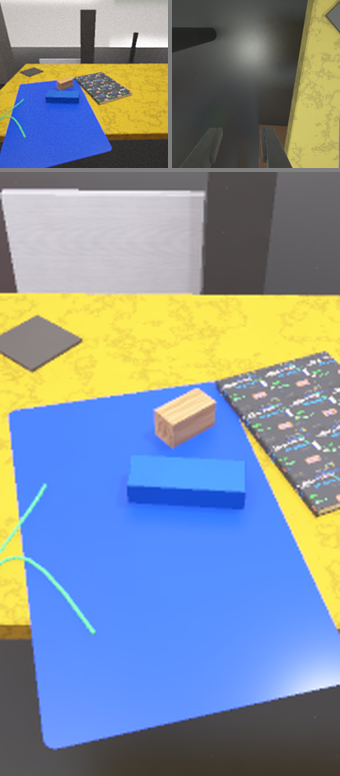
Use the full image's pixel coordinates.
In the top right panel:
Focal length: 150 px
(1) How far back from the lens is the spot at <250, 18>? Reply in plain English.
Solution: The depth is 38.5 inches.
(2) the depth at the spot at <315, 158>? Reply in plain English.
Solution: It's 10.6 inches away.
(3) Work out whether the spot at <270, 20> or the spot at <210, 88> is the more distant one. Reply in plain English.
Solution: I'd go with the spot at <210, 88>.
